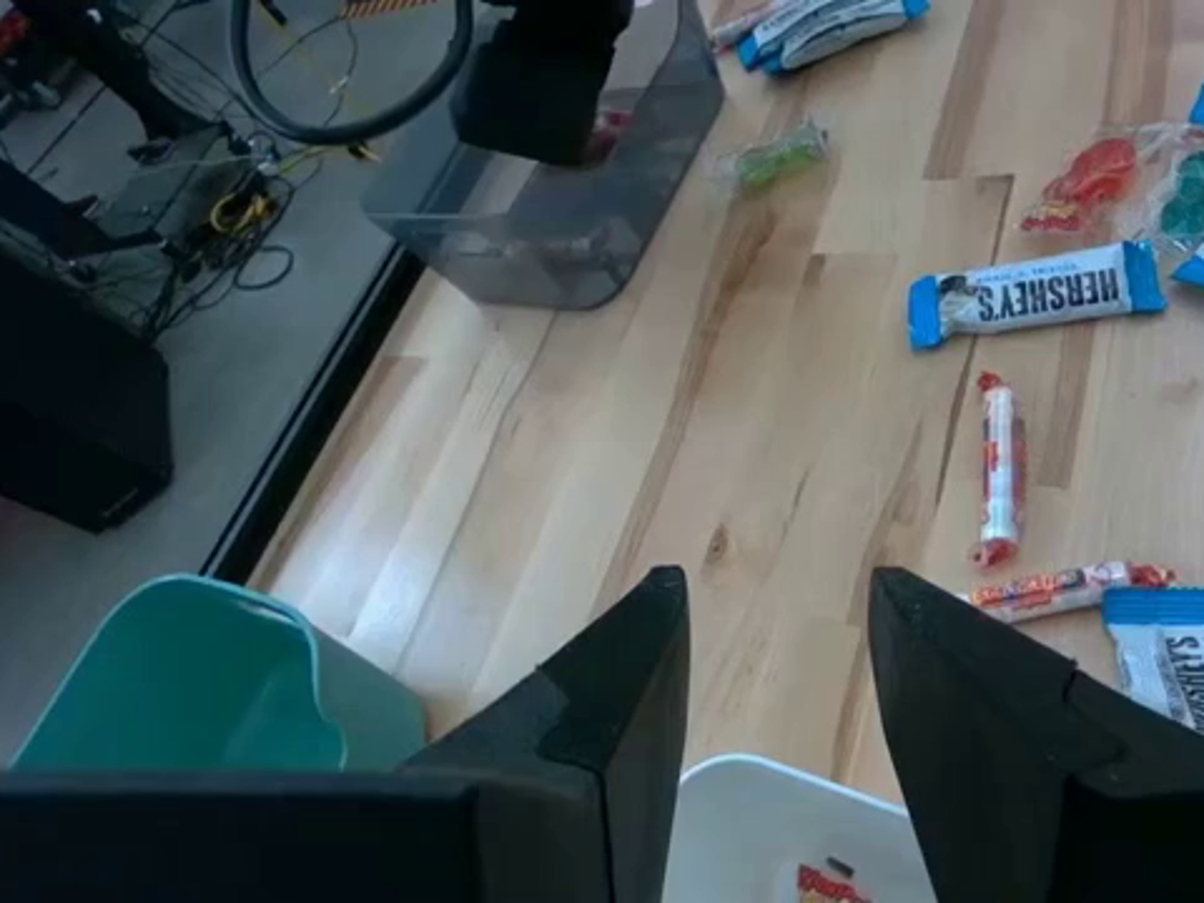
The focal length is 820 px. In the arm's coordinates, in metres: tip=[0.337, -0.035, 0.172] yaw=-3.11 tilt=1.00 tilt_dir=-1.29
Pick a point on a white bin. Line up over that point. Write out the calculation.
White bin: pixel (768, 818)
Spot straight below the gripper: (955, 831)
Error right in the picture ~ -0.045 m
Error up in the picture ~ -0.002 m
Picture right, in the arm's axes = (cos(yaw), sin(yaw)) = (cos(-3.11), sin(-3.11)) = (-1.000, -0.032)
Picture up, in the arm's axes = (-sin(yaw), cos(yaw)) = (0.032, -1.000)
Move = error right * picture right + error up * picture up = -0.045 * (-1.000, -0.032) + (-0.002) * (0.032, -1.000) = (0.045, 0.003) m
Target = tip + move = (0.337, -0.035) + (0.045, 0.003) = (0.382, -0.032) m
Length of the move = sqrt(0.045**2 + 0.003**2) = 0.045 m
Lined up before the move (within 0.02 m)? 0.045 >= 0.02, so no
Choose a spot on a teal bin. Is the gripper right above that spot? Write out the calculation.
Teal bin: pixel (211, 686)
Spot straight below the gripper: (955, 831)
Error right in the picture ~ -0.320 m
Error up in the picture ~ 0.077 m
Picture right, in the arm's axes = (cos(yaw), sin(yaw)) = (cos(-3.11), sin(-3.11)) = (-1.000, -0.032)
Picture up, in the arm's axes = (-sin(yaw), cos(yaw)) = (0.032, -1.000)
Move = error right * picture right + error up * picture up = -0.320 * (-1.000, -0.032) + 0.077 * (0.032, -1.000) = (0.322, -0.067) m
Target = tip + move = (0.337, -0.035) + (0.322, -0.067) = (0.659, -0.102) m
Length of the move = sqrt(0.322**2 + (-0.067)**2) = 0.329 m
Lined up (within 0.02 m)? 0.329 >= 0.02, so no
